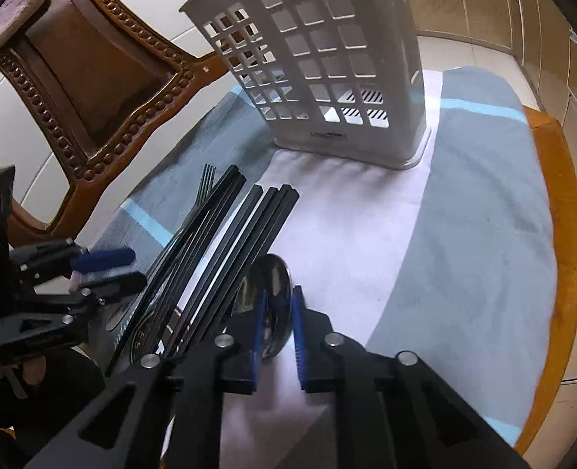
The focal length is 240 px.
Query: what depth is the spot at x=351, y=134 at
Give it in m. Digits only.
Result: 0.151
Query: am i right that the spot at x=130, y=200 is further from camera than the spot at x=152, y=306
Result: yes
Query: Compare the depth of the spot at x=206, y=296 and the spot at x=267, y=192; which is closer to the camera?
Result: spot at x=206, y=296
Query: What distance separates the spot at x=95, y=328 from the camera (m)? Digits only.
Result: 0.186
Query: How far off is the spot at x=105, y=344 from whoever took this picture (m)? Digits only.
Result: 0.169
